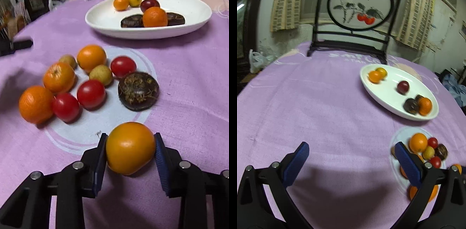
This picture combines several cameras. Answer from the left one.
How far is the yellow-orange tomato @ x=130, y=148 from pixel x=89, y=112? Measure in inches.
About 3.1 inches, straight-line.
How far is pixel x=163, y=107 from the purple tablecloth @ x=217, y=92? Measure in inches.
About 2.6 inches, straight-line.
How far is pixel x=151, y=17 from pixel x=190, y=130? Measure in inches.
About 6.3 inches, straight-line.
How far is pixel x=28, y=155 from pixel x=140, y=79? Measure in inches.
About 6.0 inches, straight-line.
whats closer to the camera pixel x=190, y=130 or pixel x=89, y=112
Pixel x=190, y=130.
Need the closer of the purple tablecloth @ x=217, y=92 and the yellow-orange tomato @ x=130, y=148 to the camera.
The yellow-orange tomato.
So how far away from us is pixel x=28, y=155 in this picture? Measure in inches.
The camera is 5.7 inches from pixel x=28, y=155.
